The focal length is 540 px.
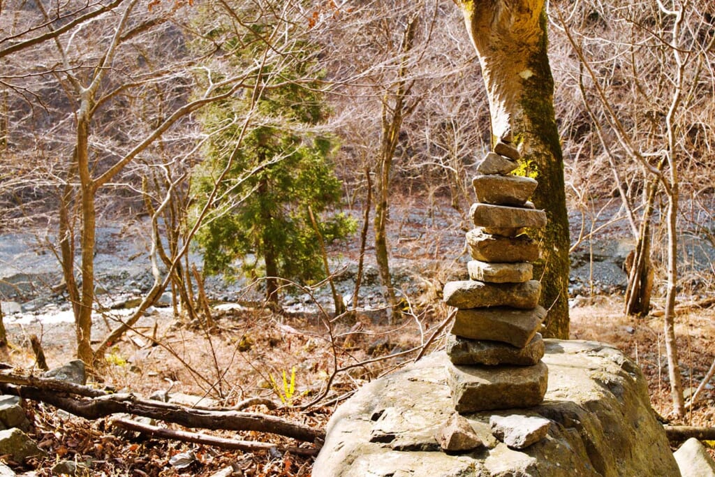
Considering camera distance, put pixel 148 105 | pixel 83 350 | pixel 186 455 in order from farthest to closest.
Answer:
pixel 148 105
pixel 83 350
pixel 186 455

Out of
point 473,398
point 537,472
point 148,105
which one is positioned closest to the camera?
point 537,472

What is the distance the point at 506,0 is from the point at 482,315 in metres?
3.14

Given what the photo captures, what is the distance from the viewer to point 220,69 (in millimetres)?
8242

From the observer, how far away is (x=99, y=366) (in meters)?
6.72

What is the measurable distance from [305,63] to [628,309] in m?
7.62

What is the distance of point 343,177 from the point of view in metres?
16.3

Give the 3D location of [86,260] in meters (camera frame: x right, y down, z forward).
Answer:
(-3.08, 0.25, 6.09)

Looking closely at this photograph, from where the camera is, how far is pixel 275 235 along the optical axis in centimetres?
1134

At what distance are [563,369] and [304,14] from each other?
165 inches

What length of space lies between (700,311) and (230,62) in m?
9.22

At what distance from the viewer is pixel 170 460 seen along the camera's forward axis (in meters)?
3.36

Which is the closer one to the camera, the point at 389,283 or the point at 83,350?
the point at 83,350

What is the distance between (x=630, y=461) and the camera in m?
2.65

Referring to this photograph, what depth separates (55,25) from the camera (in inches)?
390

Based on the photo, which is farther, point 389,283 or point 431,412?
point 389,283

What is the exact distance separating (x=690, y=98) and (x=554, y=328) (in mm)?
3575

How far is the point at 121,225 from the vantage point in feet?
51.5

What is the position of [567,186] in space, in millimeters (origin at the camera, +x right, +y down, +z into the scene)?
(4359, -1088, 11125)

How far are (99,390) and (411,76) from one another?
6.11m

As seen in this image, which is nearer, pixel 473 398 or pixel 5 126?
pixel 473 398

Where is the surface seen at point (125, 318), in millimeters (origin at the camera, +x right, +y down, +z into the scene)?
(-4600, 1591, 10609)

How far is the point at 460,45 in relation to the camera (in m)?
10.0
